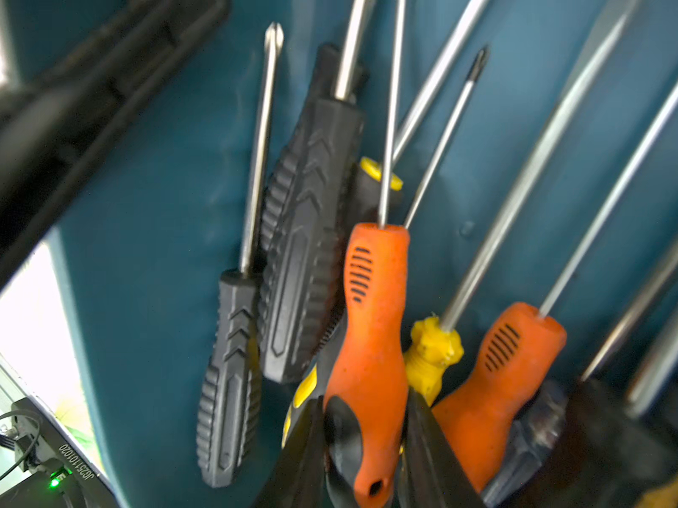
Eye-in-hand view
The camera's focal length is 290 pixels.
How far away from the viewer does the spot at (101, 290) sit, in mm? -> 78 mm
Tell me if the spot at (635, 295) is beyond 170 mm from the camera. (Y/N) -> N
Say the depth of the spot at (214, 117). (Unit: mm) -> 80 mm
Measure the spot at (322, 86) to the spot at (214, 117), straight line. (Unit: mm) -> 31 mm
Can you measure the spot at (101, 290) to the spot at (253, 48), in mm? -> 72 mm
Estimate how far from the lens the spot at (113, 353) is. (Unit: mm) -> 85 mm
